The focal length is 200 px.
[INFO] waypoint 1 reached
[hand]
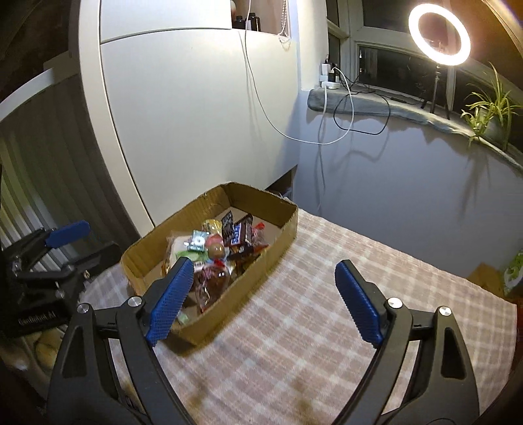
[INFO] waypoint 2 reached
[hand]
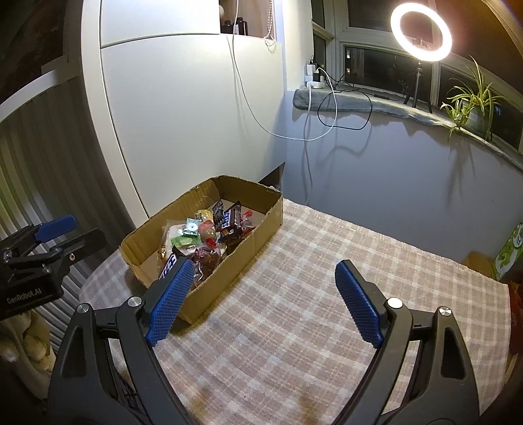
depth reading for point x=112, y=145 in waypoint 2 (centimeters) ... 28.3
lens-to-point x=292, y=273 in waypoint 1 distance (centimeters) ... 29.3
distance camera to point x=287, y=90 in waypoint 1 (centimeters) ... 60.9
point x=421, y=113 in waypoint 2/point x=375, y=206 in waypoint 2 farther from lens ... point x=375, y=206 in waypoint 2
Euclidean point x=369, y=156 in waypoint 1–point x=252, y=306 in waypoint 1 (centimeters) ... 63.3
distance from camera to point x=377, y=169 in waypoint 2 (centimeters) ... 65.4
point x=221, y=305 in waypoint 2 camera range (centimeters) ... 25.2
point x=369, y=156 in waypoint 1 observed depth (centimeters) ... 63.3
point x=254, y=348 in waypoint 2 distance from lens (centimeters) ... 20.3
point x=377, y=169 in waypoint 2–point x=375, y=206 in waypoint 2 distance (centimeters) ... 16.1
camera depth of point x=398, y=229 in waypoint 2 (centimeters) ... 70.4
